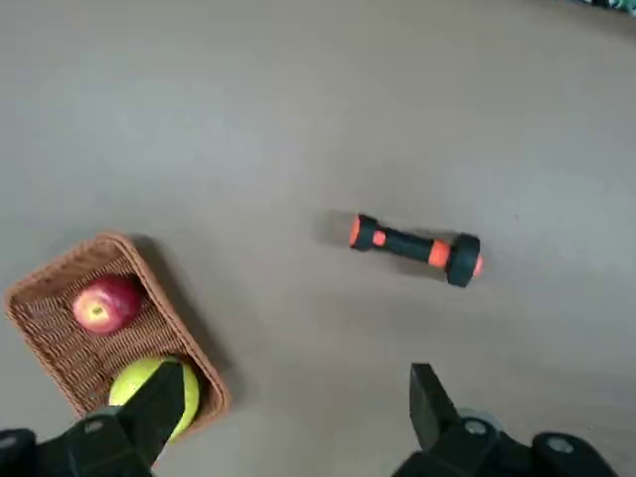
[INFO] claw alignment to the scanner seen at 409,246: 12.0 cm to the right / 0.2 cm up
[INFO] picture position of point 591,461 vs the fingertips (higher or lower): lower
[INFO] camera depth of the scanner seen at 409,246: 50.5 cm
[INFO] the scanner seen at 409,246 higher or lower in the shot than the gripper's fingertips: higher
